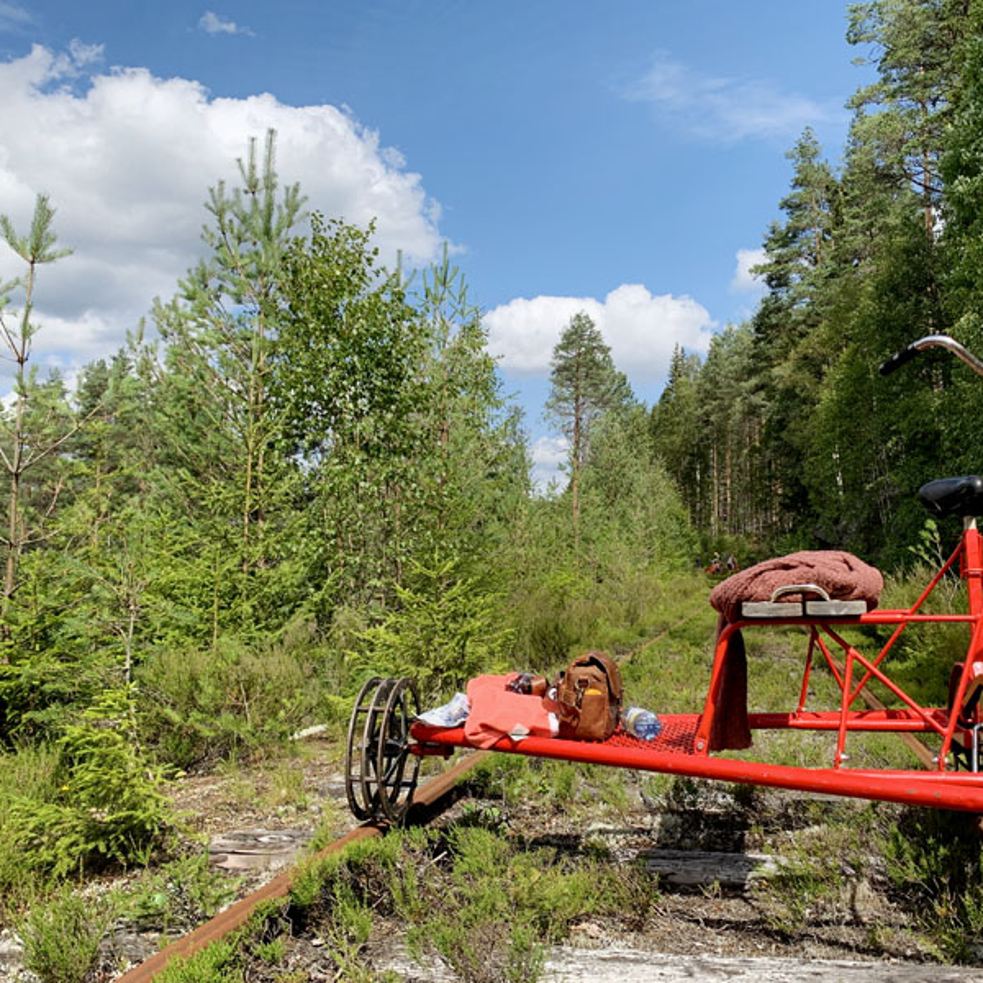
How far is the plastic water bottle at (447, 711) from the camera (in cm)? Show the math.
Endpoints: (421, 723), (468, 696)
True size: about 26.8 cm
Apparent size = sqrt((468 - 421)^2 + (723 - 696)^2) = 54 px
Focal length: about 730 px
Distance from the camera = focal length * true size / apparent size = 730 * 26.8 / 54 = 362.3 cm
